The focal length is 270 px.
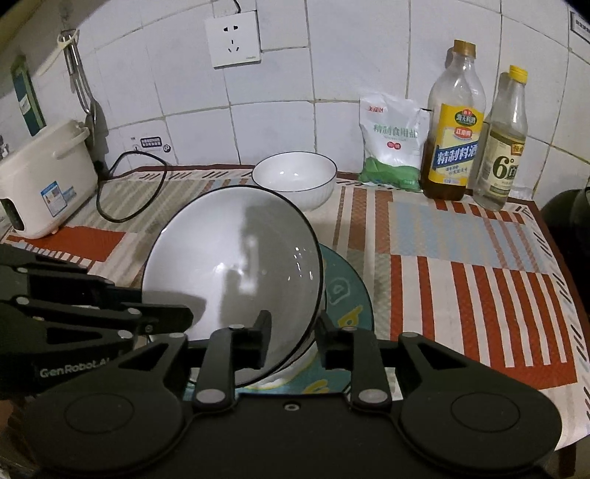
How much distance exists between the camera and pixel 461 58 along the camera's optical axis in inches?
9.77

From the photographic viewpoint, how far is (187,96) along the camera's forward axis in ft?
1.39

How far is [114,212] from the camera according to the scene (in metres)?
0.45

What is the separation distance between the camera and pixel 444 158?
344 millimetres

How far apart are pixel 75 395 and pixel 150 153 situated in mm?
617

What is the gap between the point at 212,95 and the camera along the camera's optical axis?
0.42 metres

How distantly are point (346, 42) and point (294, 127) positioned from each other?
0.581 feet

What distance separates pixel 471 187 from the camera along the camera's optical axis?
1.332 feet

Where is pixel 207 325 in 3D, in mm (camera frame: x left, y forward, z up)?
(57, 177, -47)

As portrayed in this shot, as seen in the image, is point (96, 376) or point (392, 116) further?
point (392, 116)

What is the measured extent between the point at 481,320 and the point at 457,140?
9.84 inches

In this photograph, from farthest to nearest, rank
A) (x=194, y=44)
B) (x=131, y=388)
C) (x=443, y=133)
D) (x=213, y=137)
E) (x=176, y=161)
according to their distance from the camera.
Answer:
(x=176, y=161)
(x=213, y=137)
(x=194, y=44)
(x=443, y=133)
(x=131, y=388)

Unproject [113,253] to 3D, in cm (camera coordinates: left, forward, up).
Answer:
(28.6, 37.6, 0.3)

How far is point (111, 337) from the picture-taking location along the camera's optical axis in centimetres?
9.4

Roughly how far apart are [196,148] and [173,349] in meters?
0.52

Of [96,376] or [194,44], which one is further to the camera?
[194,44]

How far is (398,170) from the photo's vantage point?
39.0 cm

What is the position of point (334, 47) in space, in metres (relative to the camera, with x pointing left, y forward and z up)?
(-0.065, 0.321, 0.312)

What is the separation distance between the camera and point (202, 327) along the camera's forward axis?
17.5cm

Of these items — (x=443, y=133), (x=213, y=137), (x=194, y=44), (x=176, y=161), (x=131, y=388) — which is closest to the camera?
(x=131, y=388)

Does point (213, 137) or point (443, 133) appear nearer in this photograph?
point (443, 133)

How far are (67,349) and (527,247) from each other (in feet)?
1.67

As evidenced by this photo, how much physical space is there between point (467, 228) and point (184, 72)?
0.54 metres
